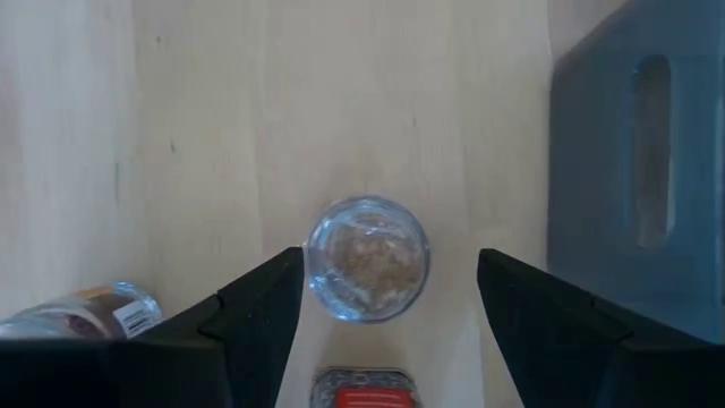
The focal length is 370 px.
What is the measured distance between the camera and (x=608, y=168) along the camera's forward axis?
0.131 meters

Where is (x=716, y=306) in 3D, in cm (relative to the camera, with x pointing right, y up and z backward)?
(8.9, -2.6, -9.1)

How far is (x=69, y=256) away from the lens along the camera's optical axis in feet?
0.497

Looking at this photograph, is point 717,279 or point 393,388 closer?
point 717,279

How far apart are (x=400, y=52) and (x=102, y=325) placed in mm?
157

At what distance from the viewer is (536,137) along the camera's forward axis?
6.69 inches

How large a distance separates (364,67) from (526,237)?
107mm

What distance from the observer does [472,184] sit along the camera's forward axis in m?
0.167

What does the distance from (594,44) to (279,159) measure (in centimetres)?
13.9

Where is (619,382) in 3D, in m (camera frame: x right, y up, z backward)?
(0.040, -0.028, -0.057)

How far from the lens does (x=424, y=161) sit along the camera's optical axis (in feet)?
0.541

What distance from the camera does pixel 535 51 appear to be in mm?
170

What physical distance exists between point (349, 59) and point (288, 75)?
0.092ft

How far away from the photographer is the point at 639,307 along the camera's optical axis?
0.116 metres

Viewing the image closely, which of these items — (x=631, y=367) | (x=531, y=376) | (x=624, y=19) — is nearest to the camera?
(x=631, y=367)

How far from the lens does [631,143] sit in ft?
0.397

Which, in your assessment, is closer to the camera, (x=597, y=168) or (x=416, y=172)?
(x=597, y=168)
